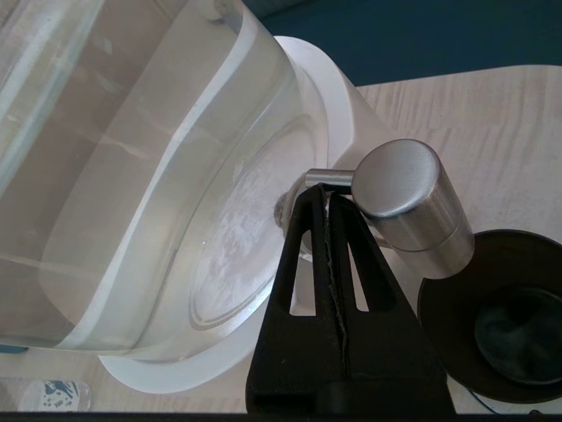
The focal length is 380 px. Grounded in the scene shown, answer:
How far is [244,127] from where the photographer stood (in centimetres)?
15.4

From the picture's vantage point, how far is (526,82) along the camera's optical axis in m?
0.354

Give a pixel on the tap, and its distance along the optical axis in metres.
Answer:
(411,204), 0.092 metres

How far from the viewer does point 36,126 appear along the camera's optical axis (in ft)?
0.353

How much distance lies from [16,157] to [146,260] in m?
0.057

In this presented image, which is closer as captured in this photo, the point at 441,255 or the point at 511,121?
the point at 441,255

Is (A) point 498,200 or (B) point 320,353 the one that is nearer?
(B) point 320,353

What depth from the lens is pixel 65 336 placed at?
0.145m

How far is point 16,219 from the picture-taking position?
0.112m

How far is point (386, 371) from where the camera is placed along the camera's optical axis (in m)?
0.070

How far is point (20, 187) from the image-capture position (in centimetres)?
11.0

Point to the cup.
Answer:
(521, 317)

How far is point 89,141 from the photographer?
0.389ft

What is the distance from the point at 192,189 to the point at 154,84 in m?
0.040

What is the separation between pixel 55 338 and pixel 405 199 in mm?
136

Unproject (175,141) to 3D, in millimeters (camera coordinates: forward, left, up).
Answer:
(137, 38, 25)

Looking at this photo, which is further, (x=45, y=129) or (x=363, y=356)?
(x=45, y=129)

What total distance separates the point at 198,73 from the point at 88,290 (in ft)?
0.288

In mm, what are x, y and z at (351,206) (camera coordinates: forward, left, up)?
(114, -21, 1)
